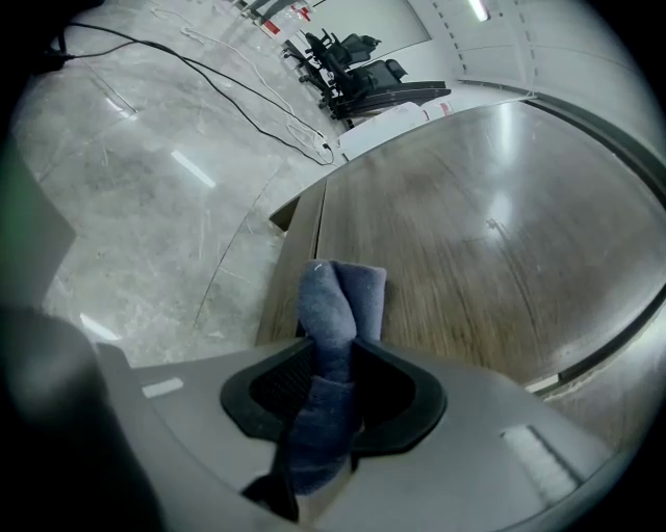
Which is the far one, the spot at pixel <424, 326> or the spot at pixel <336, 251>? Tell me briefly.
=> The spot at pixel <336, 251> is more distant.
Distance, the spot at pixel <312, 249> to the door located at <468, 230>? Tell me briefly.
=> 17.8 cm or so.
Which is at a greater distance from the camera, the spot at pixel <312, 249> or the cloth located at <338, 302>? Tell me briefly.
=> It's the spot at pixel <312, 249>.
